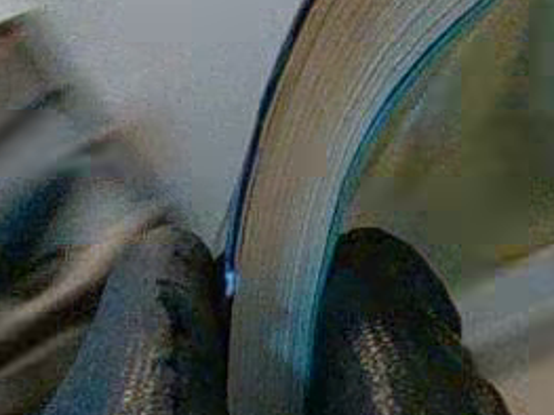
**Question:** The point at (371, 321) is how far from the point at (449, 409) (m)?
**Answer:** 0.010

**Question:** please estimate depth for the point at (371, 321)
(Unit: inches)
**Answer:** 2.9

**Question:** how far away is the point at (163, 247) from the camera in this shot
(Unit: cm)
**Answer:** 8.1

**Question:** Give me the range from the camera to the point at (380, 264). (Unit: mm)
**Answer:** 78

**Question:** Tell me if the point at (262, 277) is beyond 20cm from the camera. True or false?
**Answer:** false

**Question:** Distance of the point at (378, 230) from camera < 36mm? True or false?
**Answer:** false

